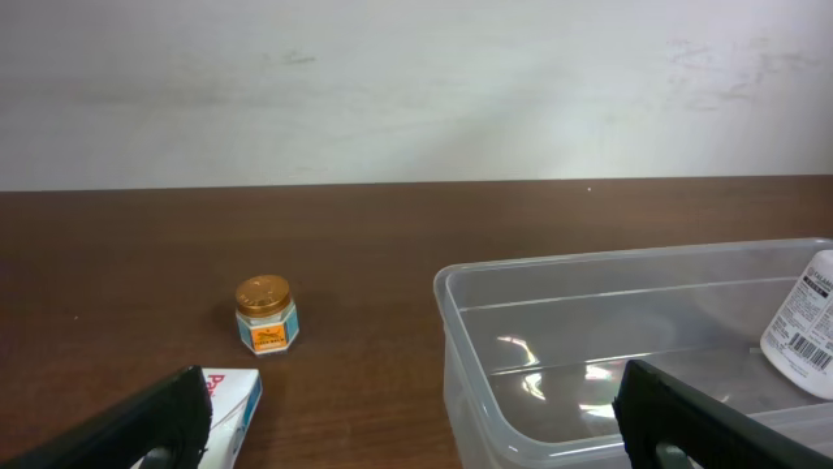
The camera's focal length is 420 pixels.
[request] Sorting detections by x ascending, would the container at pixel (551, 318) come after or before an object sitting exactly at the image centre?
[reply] after
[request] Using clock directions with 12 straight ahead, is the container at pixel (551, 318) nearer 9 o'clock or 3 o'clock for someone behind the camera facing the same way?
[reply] 3 o'clock
